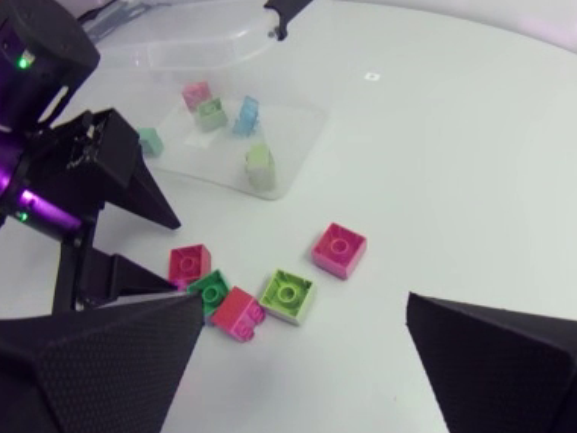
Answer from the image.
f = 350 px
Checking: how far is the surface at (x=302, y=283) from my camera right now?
25.5 centimetres

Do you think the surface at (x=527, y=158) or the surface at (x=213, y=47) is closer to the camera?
the surface at (x=213, y=47)

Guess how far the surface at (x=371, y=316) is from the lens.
24.7 centimetres

